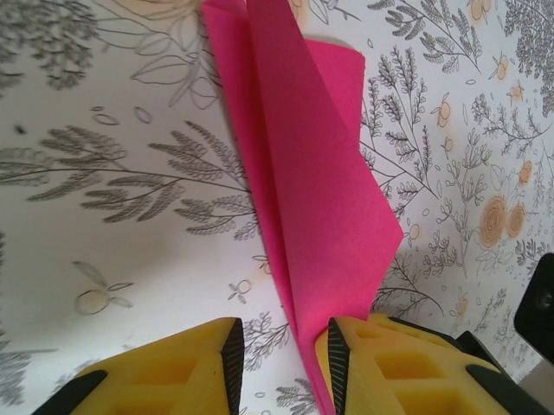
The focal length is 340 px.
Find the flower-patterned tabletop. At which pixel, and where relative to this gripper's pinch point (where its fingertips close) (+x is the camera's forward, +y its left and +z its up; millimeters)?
[130, 243], offset (11, 48, 23)

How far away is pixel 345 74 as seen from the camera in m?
0.138

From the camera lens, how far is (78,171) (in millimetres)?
93

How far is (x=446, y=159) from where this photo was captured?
7.71 inches

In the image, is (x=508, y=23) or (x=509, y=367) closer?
(x=508, y=23)

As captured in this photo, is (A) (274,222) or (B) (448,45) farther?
(B) (448,45)

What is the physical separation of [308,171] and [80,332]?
0.086m

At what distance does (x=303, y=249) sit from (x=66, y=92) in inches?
3.40

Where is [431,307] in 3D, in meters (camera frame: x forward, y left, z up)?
(0.216, -0.098, -0.064)

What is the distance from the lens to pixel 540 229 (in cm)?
30.2

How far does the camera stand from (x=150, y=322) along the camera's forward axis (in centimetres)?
11.2

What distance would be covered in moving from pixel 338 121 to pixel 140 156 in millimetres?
62

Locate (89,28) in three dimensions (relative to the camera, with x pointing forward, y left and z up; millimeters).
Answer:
(89, 51, 48)

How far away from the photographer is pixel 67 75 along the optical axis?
0.088 meters

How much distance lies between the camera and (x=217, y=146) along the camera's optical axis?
0.115 metres

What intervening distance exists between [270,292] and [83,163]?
8.3 cm

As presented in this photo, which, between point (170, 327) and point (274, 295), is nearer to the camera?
point (170, 327)

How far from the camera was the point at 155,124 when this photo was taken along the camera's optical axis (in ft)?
0.336

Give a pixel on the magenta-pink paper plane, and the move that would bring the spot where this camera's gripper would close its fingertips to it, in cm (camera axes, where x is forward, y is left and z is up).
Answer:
[312, 173], offset (1.7, -0.9, 4.6)
